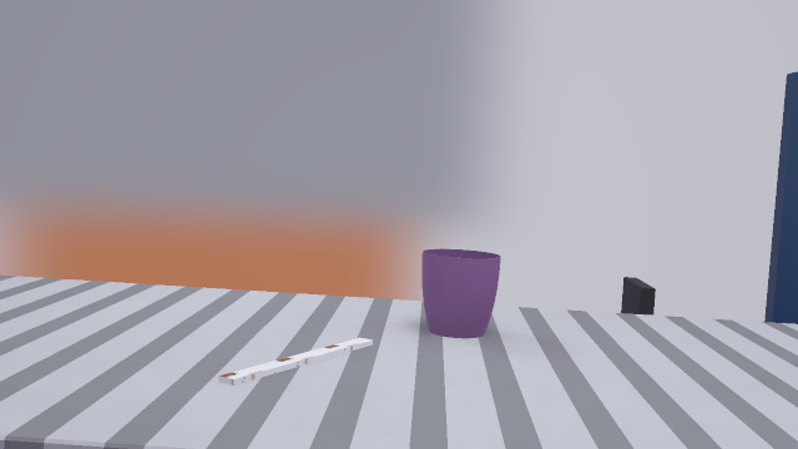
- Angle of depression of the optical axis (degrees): 4°
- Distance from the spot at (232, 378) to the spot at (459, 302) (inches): 11 inches
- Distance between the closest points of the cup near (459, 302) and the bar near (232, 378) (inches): 3 inches
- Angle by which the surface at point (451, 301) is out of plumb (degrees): 8°
